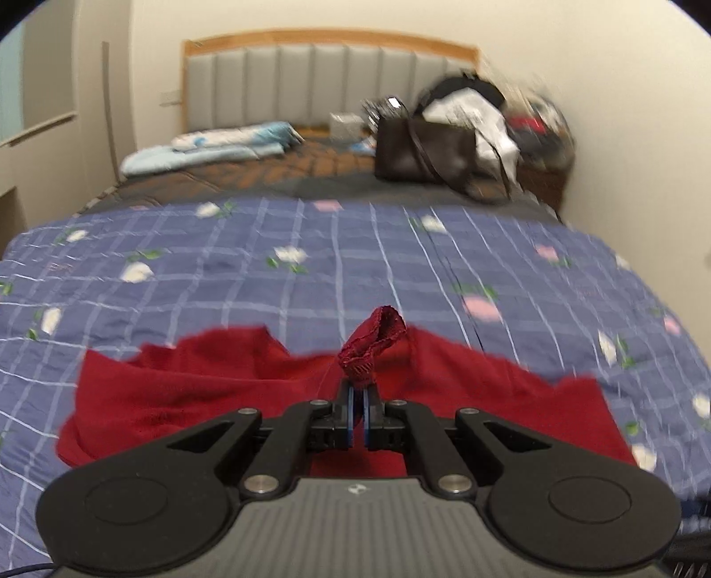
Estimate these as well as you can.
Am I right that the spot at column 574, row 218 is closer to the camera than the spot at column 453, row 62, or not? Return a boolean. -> false
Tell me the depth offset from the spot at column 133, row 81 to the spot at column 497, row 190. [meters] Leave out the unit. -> -0.38
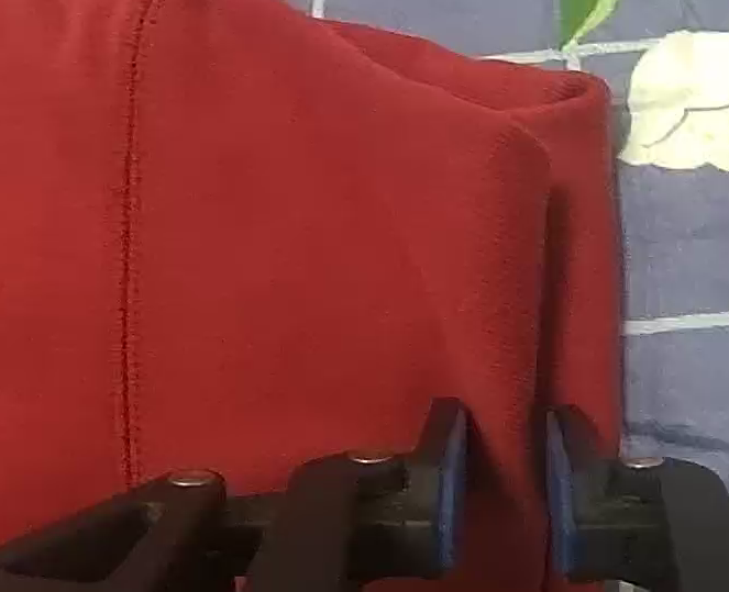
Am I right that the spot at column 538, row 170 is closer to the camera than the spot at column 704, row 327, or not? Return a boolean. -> true
